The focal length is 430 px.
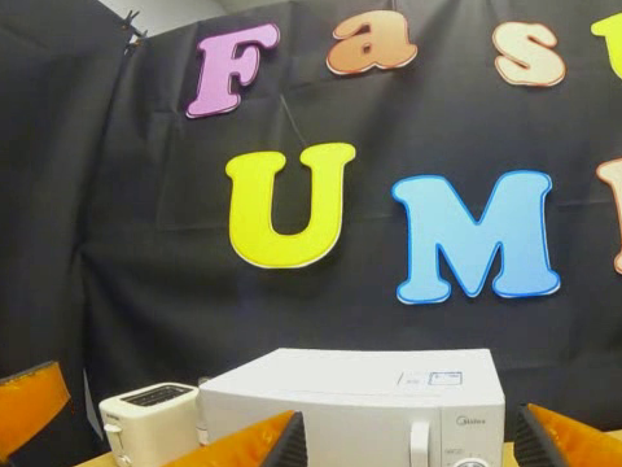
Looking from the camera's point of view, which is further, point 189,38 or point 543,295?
point 189,38

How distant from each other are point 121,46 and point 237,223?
0.90m

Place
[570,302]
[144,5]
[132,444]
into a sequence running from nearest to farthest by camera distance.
[132,444], [570,302], [144,5]

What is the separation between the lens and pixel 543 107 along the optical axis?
0.82 meters

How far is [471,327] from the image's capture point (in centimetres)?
79.2

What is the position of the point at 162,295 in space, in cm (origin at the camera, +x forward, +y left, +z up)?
(103.2, 39.4, -17.5)

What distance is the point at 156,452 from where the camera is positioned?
0.59m

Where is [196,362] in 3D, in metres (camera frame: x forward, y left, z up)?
(0.978, 0.302, -0.358)

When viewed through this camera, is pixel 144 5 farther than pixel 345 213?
Yes

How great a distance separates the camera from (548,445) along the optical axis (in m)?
0.10

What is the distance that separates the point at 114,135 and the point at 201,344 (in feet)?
2.47

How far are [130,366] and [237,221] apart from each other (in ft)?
1.84

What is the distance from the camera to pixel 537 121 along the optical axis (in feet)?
2.67

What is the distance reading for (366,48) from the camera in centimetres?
98.3

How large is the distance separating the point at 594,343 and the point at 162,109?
1.32 meters

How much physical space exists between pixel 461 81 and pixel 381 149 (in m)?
0.28

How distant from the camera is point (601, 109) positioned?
0.76 m

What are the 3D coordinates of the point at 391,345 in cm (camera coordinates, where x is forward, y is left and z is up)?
(83.9, -16.5, -27.1)

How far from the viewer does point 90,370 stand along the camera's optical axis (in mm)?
1058

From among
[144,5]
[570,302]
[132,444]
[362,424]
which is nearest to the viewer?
[362,424]

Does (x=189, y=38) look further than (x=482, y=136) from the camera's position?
Yes

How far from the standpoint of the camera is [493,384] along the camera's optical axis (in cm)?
47.1

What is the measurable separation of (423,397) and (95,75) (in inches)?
53.72
